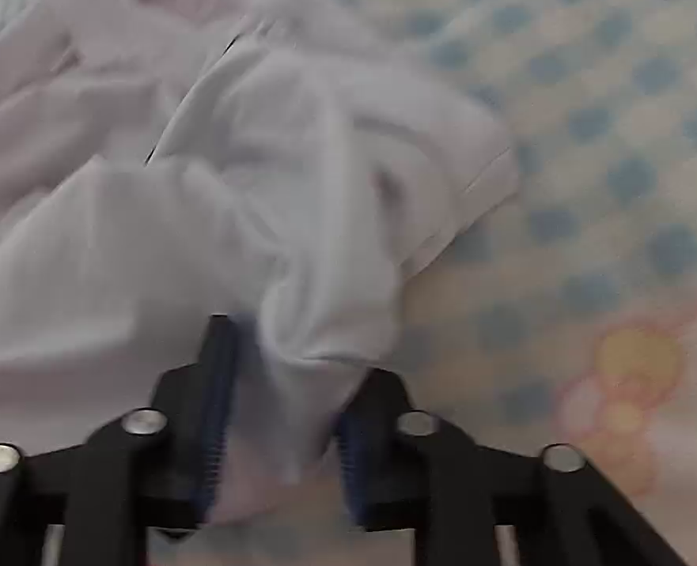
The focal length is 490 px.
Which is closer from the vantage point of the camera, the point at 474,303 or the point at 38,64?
the point at 474,303

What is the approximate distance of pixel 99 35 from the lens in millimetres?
221

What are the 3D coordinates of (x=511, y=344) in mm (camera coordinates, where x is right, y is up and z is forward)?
(51, -20, 146)

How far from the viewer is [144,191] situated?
0.133 m

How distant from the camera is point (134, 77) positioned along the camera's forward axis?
7.88 inches

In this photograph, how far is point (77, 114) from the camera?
0.199 meters

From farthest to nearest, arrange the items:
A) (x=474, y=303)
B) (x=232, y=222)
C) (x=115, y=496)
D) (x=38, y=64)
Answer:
(x=38, y=64), (x=474, y=303), (x=232, y=222), (x=115, y=496)

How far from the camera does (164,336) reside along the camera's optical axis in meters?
0.131

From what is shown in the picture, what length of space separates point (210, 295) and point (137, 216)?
3.3cm

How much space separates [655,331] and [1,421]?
21.7 cm

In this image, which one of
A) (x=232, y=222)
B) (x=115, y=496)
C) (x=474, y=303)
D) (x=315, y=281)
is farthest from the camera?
(x=474, y=303)

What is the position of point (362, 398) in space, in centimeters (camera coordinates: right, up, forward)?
(0.3, -2.3, 9.6)

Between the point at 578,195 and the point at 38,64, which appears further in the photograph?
the point at 38,64

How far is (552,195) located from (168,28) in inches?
8.01

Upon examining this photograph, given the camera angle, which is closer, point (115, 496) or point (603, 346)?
point (115, 496)

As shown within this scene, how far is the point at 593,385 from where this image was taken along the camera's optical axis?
0.131 metres

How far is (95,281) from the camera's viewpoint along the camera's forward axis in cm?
13.3

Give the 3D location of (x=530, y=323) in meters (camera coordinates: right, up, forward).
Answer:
(0.057, -0.014, 0.146)

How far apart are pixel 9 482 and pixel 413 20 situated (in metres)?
0.221

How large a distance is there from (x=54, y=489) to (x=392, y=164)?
11.5 cm

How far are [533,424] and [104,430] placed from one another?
117mm

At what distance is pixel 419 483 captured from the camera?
0.077 m

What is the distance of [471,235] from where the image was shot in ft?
0.524
